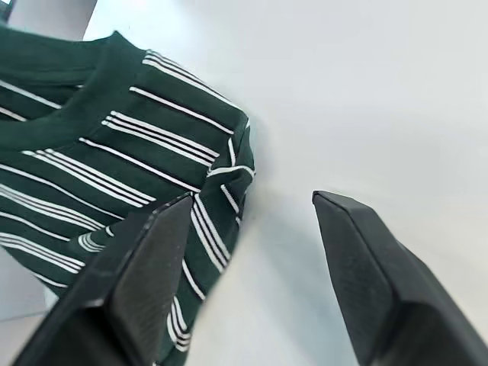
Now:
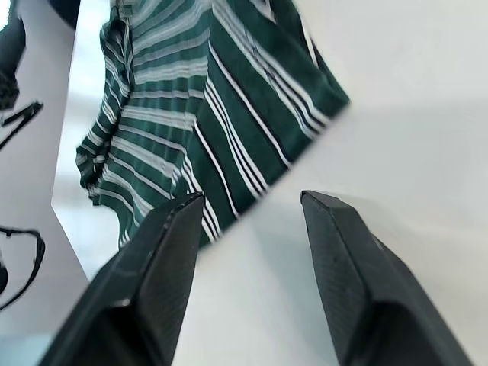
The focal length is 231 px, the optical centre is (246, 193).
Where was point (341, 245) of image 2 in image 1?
on the gripper
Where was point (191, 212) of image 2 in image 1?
on the gripper
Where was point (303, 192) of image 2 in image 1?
on the gripper
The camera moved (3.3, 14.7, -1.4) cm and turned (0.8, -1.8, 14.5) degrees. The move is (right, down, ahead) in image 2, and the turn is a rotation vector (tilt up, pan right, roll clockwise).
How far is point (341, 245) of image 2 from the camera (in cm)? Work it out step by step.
Match in image 1: it moves with the camera, so can't triangulate
Estimated depth ≈ 6.1 cm
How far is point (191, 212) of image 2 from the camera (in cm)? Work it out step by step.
Match in image 1: it moves with the camera, so can't triangulate
Estimated depth ≈ 8.1 cm
